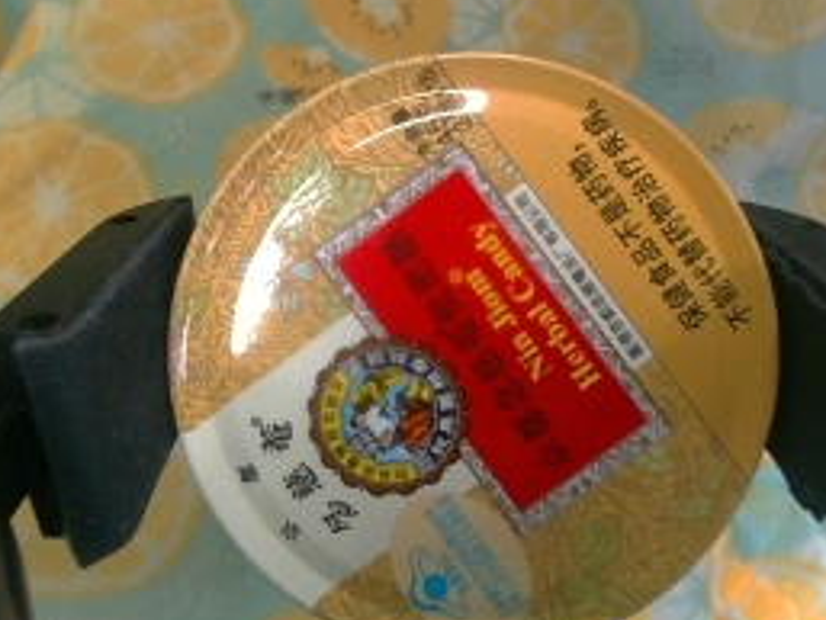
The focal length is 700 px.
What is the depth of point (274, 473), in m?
0.073
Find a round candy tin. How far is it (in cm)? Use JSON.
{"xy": [477, 316], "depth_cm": 7.3}
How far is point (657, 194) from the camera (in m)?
0.073
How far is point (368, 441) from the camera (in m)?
0.073
